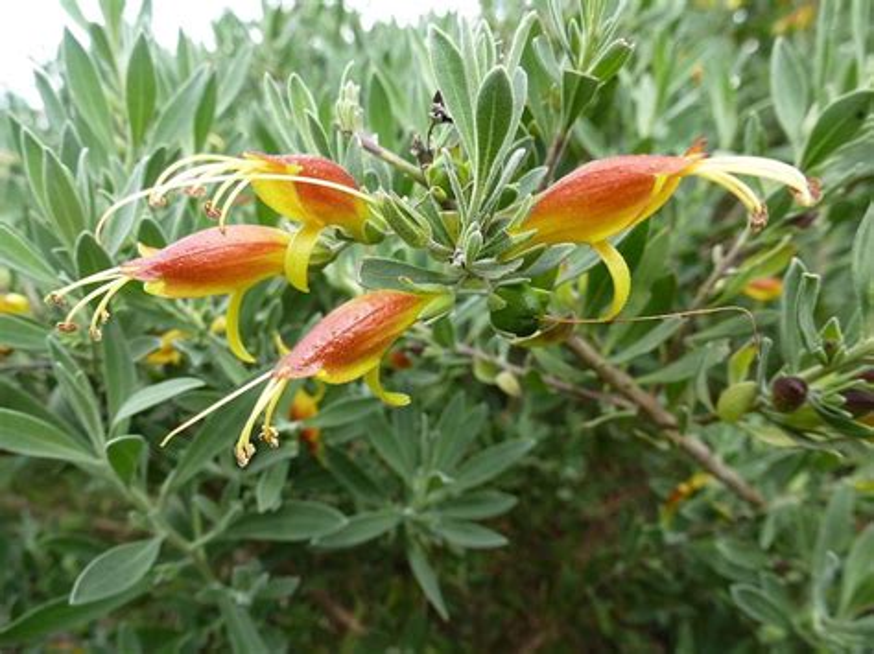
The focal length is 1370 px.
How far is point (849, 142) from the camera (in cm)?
24.1
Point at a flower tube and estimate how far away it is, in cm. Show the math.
Position in the image: (642, 196)
Opposite edges: (517, 229), (797, 170)
Apparent size = sqrt((797 - 517)^2 + (229 - 170)^2) = 286 px
Real size ≈ 3.9 cm
Distance from the camera = focal length * real size / apparent size = 1370 * 3.9 / 286 = 18.7 cm
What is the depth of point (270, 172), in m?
0.19
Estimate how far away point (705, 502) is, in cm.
30.4
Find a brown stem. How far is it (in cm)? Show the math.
Position in the image: (664, 420)
Opposite edges: (570, 338), (762, 505)
Apparent size = sqrt((762 - 570)^2 + (505 - 338)^2) = 254 px
Real size ≈ 4.6 cm
Distance from the camera = focal length * real size / apparent size = 1370 * 4.6 / 254 = 24.8 cm
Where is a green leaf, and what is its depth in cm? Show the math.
Position in the image: (454, 85)
Opposite edges: (436, 28), (474, 157)
Apparent size = sqrt((474 - 436)^2 + (157 - 28)^2) = 134 px
Real size ≈ 1.8 cm
Distance from the camera = focal length * real size / apparent size = 1370 * 1.8 / 134 = 18.4 cm
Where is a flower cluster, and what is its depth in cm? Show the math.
Position in the image: (347, 212)
Opposite edges: (54, 301), (806, 179)
Apparent size = sqrt((806 - 54)^2 + (301 - 179)^2) = 762 px
Real size ≈ 10.5 cm
Distance from the camera = focal length * real size / apparent size = 1370 * 10.5 / 762 = 18.9 cm
